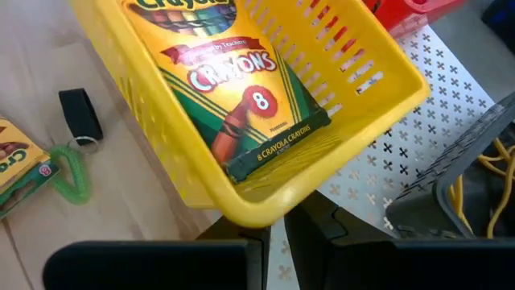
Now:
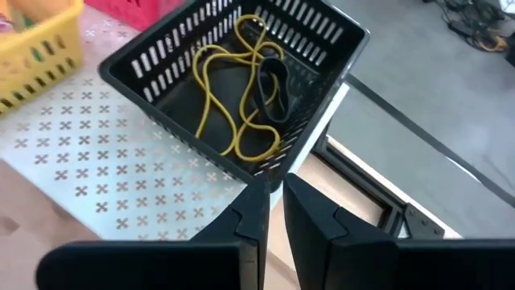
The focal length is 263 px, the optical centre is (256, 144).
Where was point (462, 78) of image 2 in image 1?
out of view
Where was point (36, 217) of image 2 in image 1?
[163, 236]
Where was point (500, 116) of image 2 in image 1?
out of view
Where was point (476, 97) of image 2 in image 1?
out of view
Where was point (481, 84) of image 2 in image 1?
out of view
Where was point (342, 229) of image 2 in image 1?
on the gripper
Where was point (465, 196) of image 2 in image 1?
out of view
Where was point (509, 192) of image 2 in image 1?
out of view
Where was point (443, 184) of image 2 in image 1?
out of view
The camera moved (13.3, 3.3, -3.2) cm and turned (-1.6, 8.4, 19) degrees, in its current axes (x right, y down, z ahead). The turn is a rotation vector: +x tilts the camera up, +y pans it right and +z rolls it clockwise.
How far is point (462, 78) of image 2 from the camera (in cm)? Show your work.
In image 1: out of view, so can't triangulate
Depth by eye ~ 187.9 cm
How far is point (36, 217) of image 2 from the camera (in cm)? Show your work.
In image 1: (163, 236)
Lens distortion: small
Corrected for the turn = (163, 236) rotated by (1.6, -8.4, -19) degrees = (156, 266)
Shift in x = 156 - 36 = 120 px
Pixels from centre = 156 - 256 = -100 px
Depth = (focal length * move right - pixels from centre * move ahead) / shift = (263 * 13.3 - (-100) * (-3.2)) / 120 = (3497.9 - 320) / 120 = 3177.9 / 120 = 26.5 cm
